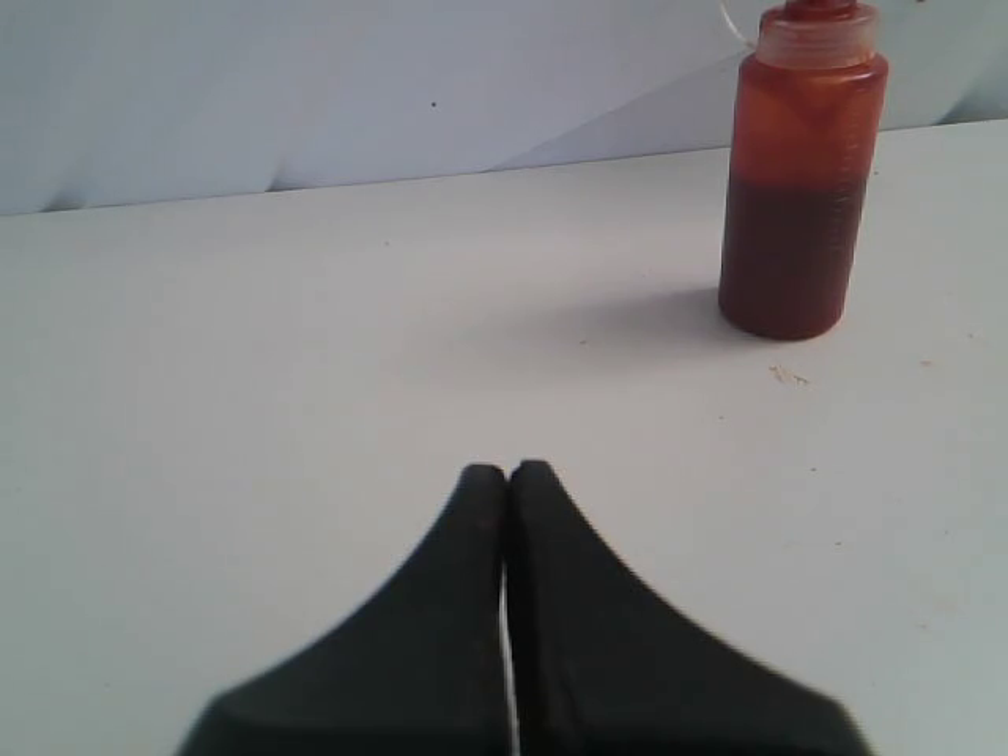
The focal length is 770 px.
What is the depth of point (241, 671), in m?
0.29
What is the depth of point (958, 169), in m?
0.58
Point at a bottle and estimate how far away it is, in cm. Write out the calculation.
Position in the image: (800, 178)
Opposite edges: (731, 156), (867, 178)
Size in pixels = sqrt((867 - 731)^2 + (178 - 156)^2) = 138 px
Physical size: about 6.6 cm
Distance = focal length * physical size / size in pixels = 770 * 6.6 / 138 = 36.8 cm
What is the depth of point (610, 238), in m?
0.55
